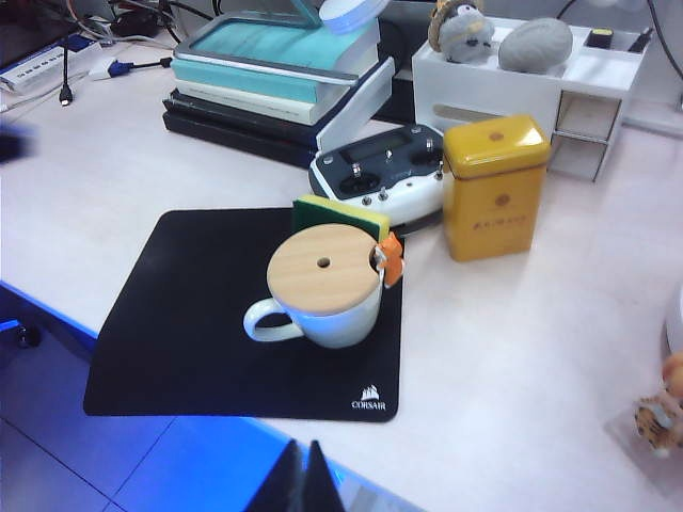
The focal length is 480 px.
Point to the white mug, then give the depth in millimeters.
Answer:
(321,293), 408 millimeters

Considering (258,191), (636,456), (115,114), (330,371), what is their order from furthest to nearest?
1. (115,114)
2. (258,191)
3. (330,371)
4. (636,456)

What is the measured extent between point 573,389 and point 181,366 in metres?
0.359

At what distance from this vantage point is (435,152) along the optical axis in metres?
0.555

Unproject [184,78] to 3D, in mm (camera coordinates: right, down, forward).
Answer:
(-245, -264, 732)

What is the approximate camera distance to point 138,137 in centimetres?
78.2

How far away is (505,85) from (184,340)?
442 millimetres

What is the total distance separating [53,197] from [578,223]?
69.7 centimetres

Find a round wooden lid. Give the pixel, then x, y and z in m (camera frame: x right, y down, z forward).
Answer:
(322,268), at (-0.022, 0.012, 0.427)

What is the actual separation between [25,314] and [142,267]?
1.231 meters

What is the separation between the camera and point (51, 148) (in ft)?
2.611

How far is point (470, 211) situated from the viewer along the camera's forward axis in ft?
1.516

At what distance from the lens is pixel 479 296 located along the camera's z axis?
48.8 centimetres

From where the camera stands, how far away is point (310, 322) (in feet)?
1.364

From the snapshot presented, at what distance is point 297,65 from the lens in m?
0.652

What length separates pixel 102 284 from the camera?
57.0 centimetres

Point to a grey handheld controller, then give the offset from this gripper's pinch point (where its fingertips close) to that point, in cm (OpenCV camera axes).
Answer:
[384, 174], offset (5.1, -12.7, 44.7)

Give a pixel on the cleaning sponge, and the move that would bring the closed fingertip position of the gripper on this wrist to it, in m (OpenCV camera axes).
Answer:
[342,219], offset (0.003, -0.072, 0.388)

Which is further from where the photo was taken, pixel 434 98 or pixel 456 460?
pixel 434 98

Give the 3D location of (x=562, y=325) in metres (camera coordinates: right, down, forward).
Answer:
(0.200, 0.066, 0.452)

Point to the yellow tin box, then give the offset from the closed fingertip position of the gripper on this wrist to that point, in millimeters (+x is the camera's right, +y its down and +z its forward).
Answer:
(493, 187), offset (142, -98, 346)

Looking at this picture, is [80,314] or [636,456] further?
[80,314]

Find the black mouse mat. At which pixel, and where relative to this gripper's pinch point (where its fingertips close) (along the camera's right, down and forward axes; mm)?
(193, 321), offset (-153, 34, 417)
